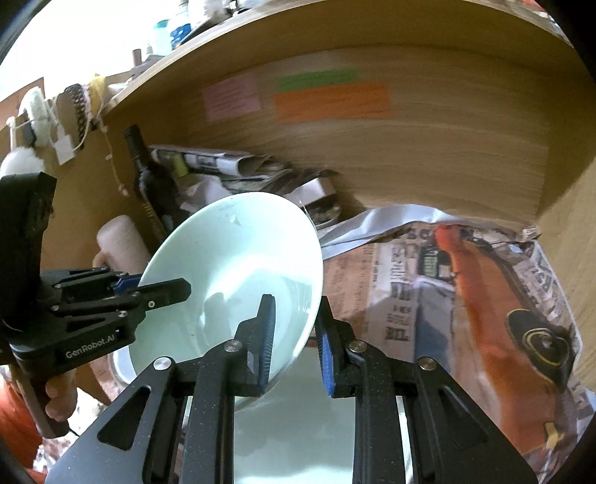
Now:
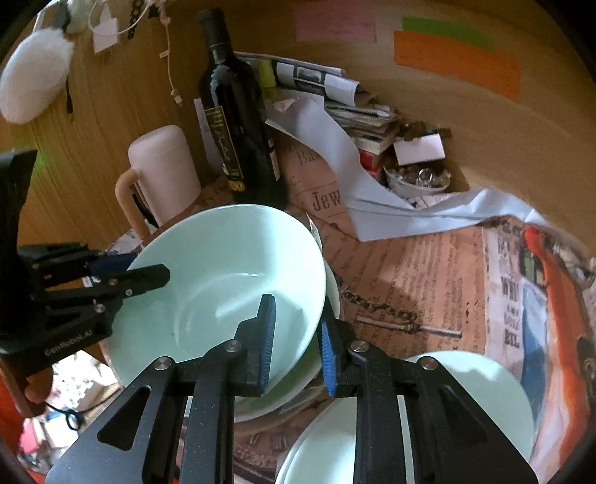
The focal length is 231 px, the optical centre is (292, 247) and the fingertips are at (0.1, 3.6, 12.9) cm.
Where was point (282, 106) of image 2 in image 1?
[192, 191]
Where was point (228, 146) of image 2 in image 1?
[160, 228]
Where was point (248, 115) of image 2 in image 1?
[169, 204]
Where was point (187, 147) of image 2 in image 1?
[136, 230]
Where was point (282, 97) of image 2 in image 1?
[193, 182]
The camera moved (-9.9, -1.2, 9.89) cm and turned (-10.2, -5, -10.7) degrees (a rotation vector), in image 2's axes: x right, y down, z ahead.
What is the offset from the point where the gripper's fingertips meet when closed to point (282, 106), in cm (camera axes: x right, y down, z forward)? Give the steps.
Same point in image 1: (192, 191)
Lens distortion: too large to triangulate
Depth ≈ 23.9 cm
Right of the camera ≈ -1.1 cm
Down from the camera ≈ -16.8 cm
Offset = (right, down, depth) - fingertips = (-1.1, -16.8, 23.9) - (0.1, 3.6, 12.9) = (-1.2, -20.4, 11.0) cm
If I closed now, would that point be between the fingertips? no
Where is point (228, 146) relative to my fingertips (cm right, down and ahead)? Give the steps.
Same point in image 1: (160, 228)
Lens distortion: too large to triangulate
Depth ≈ 23.9 cm
Right of the camera ≈ -7.2 cm
Down from the camera ≈ -11.5 cm
Offset = (right, down, depth) - fingertips = (-7.2, -11.5, 23.9) - (0.1, 3.6, 12.9) = (-7.3, -15.1, 11.0) cm
If I closed now, would that point be between the fingertips? no
